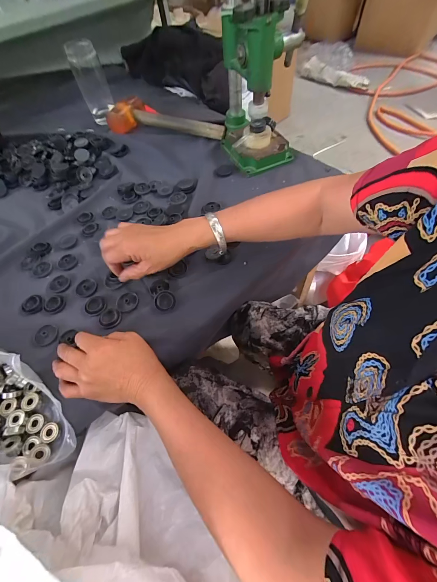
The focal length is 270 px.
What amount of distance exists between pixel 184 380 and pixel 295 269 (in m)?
0.313

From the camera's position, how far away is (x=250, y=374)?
2.643ft

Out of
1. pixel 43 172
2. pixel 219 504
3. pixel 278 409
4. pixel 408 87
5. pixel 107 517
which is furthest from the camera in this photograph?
pixel 408 87

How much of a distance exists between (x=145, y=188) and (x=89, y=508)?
517 millimetres

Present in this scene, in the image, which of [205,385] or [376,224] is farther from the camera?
[205,385]

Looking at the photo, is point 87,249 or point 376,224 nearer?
point 376,224

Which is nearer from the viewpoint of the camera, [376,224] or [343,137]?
[376,224]

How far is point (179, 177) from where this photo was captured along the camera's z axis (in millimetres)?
567

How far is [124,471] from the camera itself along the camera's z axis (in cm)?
30.2

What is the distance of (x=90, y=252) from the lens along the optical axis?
47.8 centimetres

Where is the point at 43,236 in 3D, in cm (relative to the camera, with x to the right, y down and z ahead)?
(-32.5, -10.1, 49.3)

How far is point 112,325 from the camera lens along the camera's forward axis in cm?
39.1

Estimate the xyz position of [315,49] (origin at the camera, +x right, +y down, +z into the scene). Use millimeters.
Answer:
(712, -1780, 1958)

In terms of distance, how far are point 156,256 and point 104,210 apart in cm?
24.4

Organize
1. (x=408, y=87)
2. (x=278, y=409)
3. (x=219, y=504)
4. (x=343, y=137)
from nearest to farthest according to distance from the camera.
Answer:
(x=219, y=504) < (x=278, y=409) < (x=343, y=137) < (x=408, y=87)

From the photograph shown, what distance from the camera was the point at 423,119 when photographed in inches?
62.07

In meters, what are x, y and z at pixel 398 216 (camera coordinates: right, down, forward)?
(0.183, -0.076, 0.270)

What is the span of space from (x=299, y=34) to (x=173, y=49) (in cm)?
45.2

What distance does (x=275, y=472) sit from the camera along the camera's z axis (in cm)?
35.7

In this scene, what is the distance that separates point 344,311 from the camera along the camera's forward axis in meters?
0.314

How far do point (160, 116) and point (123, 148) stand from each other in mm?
131

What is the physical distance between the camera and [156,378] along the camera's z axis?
12.39 inches

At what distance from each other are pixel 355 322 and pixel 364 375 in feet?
0.181
